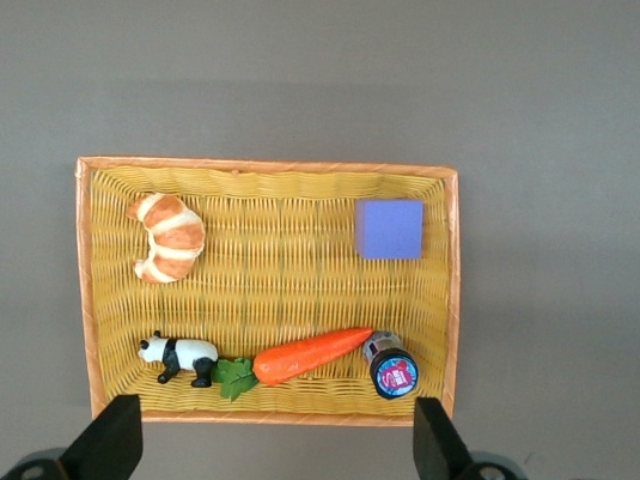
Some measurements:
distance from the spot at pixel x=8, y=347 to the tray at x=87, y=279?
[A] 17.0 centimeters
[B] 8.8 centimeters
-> A
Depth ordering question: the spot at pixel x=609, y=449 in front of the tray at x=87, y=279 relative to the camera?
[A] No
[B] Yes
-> A
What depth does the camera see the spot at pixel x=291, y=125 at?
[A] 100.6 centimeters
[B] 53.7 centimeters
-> B
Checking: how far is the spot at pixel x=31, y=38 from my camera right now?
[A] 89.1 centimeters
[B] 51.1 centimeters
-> B
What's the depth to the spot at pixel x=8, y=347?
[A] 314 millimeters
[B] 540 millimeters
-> B
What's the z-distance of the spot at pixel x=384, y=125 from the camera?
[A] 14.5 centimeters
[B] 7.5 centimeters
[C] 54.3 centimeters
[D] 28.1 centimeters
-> C
